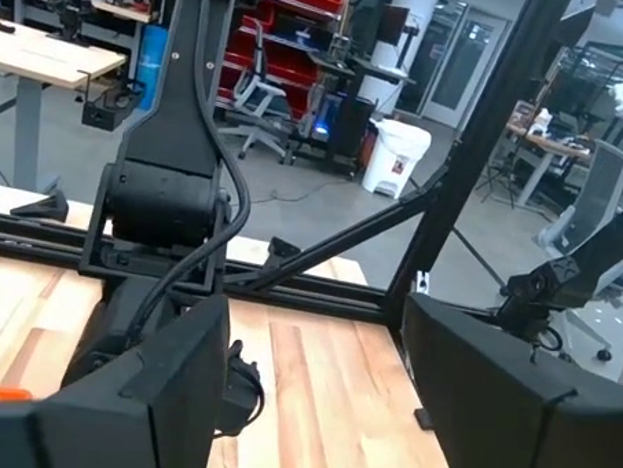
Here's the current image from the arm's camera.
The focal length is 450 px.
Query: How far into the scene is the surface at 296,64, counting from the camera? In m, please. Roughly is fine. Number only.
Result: 3.8
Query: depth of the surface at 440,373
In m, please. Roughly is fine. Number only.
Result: 0.1
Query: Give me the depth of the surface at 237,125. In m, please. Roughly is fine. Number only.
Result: 3.8
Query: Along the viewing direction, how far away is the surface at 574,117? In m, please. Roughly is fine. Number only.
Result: 4.9
